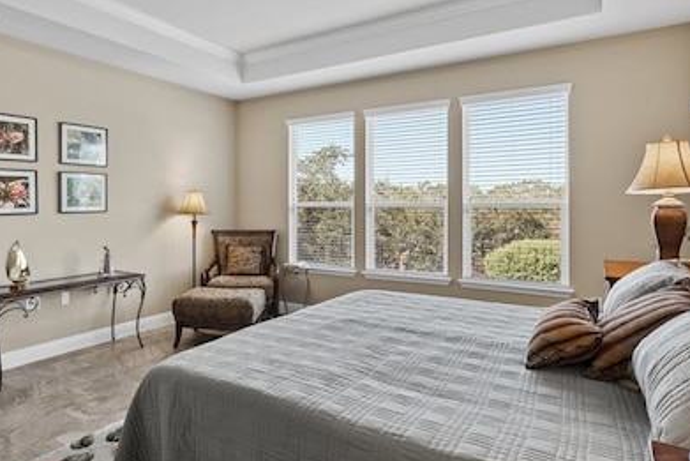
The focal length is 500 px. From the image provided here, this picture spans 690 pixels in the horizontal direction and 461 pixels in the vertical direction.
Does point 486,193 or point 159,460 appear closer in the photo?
point 159,460

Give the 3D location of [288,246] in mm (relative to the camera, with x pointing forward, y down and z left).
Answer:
(5746, 174, 686)

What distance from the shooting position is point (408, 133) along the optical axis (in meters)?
5.00

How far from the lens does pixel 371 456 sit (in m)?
1.38

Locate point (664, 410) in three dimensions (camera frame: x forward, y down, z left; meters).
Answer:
(1.26, 0.41, -0.73)

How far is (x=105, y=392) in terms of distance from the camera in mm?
3374

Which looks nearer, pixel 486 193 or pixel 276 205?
pixel 486 193

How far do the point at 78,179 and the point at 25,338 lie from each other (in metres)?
1.40

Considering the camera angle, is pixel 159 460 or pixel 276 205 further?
pixel 276 205

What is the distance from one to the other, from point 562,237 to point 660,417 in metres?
3.35

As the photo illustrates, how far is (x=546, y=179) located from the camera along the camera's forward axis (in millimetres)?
4432

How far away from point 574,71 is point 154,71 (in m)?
3.73

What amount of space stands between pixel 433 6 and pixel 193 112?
282 centimetres

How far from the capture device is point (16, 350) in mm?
3786

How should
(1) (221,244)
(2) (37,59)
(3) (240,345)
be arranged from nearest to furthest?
1. (3) (240,345)
2. (2) (37,59)
3. (1) (221,244)

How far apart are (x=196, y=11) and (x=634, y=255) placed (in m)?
3.95

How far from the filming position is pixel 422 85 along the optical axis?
4847 millimetres

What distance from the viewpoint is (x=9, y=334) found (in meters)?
3.74

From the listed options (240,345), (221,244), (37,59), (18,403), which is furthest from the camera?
(221,244)

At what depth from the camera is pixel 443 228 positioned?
16.0ft

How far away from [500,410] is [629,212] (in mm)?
3160

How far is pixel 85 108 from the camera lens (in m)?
4.23

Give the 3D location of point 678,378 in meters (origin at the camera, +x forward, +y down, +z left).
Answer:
(1.31, 0.35, -0.79)
